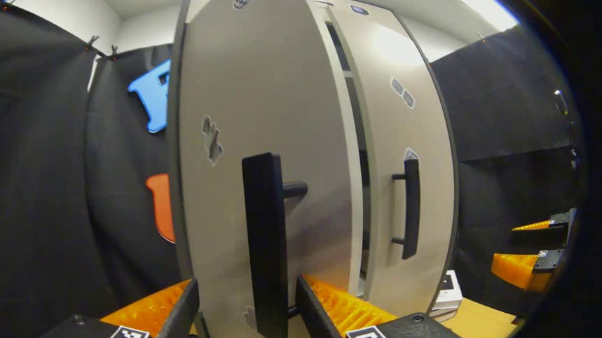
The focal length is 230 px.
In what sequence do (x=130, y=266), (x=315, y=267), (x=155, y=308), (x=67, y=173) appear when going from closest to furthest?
1. (x=155, y=308)
2. (x=315, y=267)
3. (x=67, y=173)
4. (x=130, y=266)

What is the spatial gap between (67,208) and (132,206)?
0.246 m

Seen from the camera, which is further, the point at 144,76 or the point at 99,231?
the point at 144,76

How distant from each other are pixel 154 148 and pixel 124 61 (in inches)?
19.39

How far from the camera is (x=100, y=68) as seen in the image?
551 millimetres

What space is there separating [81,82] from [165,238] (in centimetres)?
75.2

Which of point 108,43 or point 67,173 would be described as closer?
point 67,173

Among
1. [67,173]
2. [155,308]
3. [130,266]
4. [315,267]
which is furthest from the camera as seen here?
[130,266]

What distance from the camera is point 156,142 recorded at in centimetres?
68.7

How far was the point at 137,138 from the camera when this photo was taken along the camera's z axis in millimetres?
645

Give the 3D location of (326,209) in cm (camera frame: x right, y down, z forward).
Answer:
(1.5, 2.5, 12.1)

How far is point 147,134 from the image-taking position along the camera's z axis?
0.670 metres

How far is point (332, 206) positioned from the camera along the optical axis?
0.390 feet

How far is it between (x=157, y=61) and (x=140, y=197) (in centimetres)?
64.3

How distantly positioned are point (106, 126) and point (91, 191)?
27.9cm

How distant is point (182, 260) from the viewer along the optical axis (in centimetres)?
24.3

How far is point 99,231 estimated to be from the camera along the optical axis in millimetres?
508

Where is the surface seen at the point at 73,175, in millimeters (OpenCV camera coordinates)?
(-715, 3, 441)

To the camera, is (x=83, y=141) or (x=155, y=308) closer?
(x=155, y=308)

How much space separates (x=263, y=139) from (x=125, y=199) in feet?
2.374

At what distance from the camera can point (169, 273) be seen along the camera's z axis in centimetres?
62.0

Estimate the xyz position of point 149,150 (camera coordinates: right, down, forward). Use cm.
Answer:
(-53.3, -8.9, 66.8)

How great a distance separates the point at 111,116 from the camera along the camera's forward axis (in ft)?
1.918
